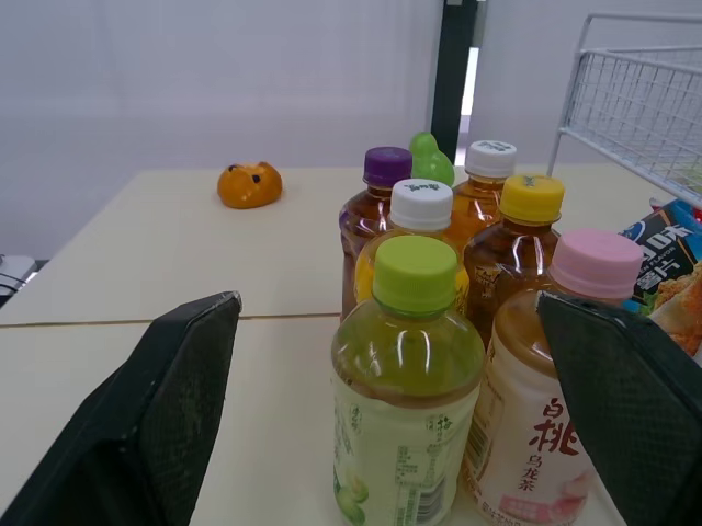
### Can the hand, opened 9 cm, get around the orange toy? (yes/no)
yes

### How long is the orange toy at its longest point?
8.1 cm

